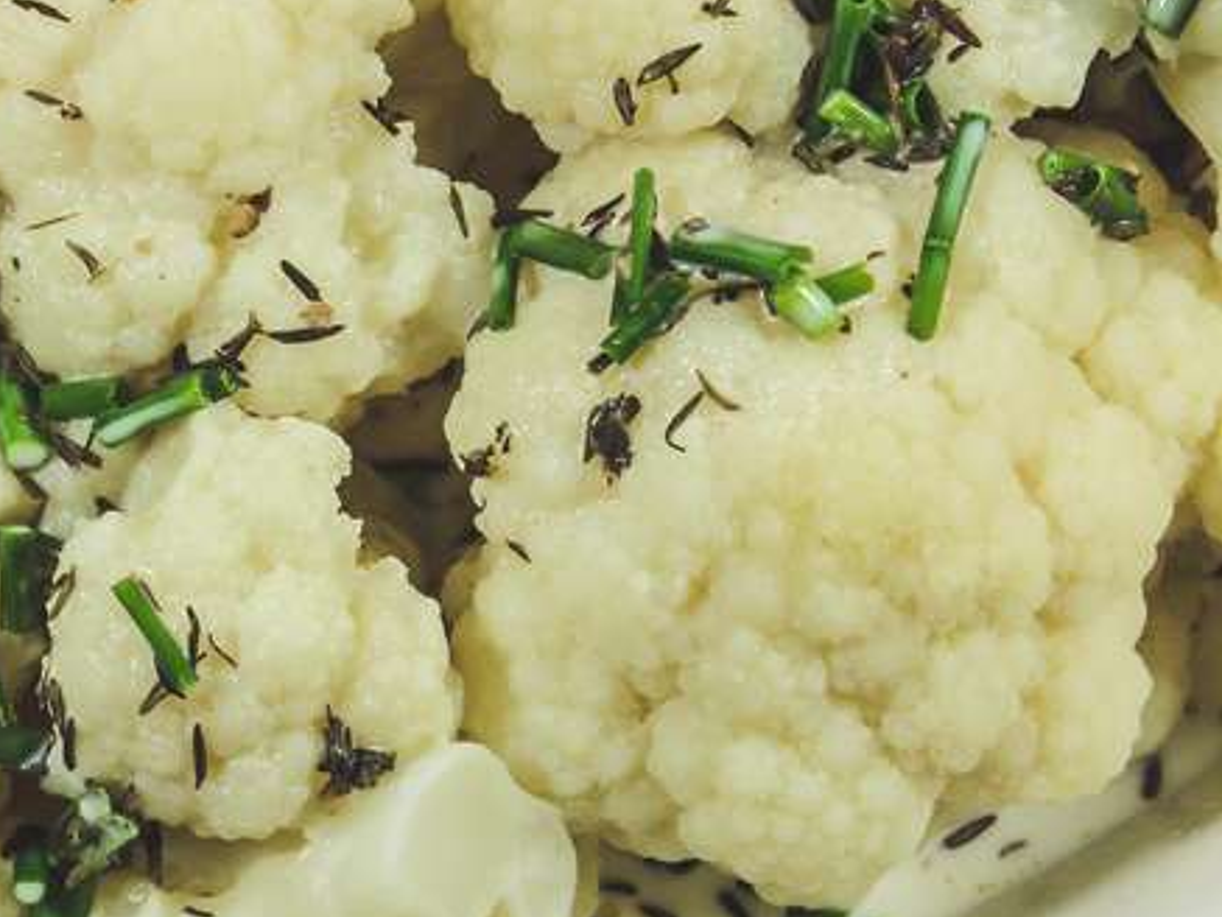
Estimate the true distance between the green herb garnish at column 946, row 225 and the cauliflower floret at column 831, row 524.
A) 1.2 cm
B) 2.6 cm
B)

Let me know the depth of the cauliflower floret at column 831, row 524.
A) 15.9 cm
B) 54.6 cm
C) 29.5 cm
C)

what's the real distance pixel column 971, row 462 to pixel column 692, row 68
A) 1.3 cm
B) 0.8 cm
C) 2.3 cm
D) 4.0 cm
D)

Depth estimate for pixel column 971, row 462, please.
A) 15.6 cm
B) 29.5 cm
B)

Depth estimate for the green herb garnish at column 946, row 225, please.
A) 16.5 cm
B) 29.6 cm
B)

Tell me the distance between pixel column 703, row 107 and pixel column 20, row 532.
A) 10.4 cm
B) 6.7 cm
B)

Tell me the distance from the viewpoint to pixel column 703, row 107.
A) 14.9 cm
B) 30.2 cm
B)

